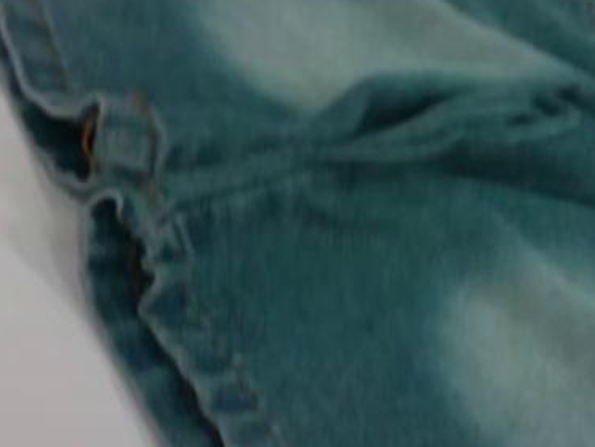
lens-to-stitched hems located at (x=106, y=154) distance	250 millimetres
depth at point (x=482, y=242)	305 millimetres
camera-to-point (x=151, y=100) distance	288 millimetres
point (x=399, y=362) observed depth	257 millimetres
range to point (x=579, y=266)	329 millimetres
